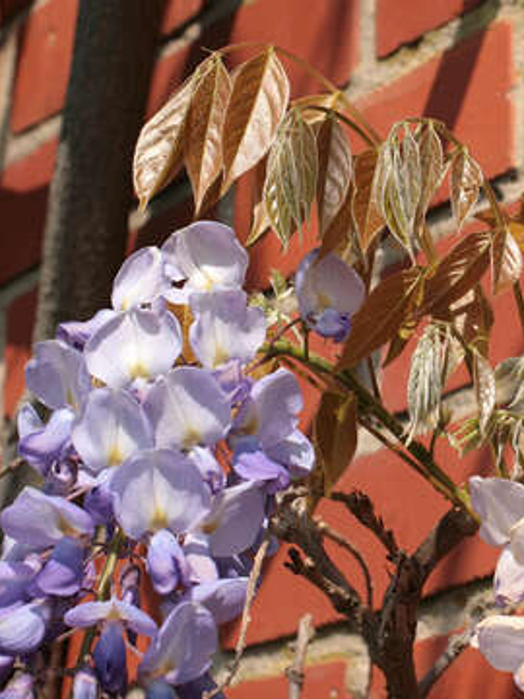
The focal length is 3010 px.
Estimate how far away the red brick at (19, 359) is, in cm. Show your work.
Opposite edges: (23, 294), (13, 413)
Real size ≈ 5.7 cm
Apparent size = √((23 - 13)² + (413 - 294)²) = 119 px
Distance from the camera = focal length · real size / apparent size = 3010 · 5.7 / 119 = 144.2 cm
